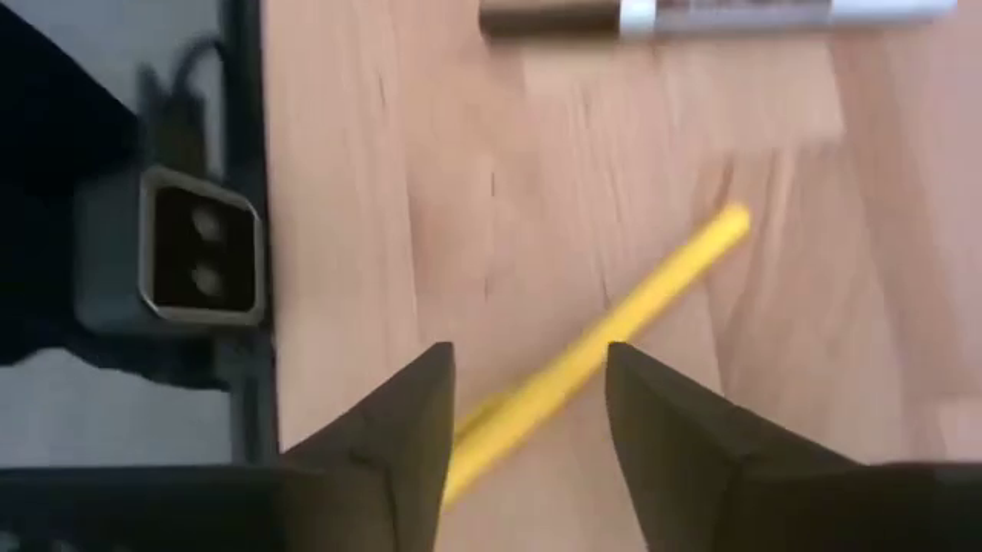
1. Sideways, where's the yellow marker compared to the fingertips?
7 millimeters left
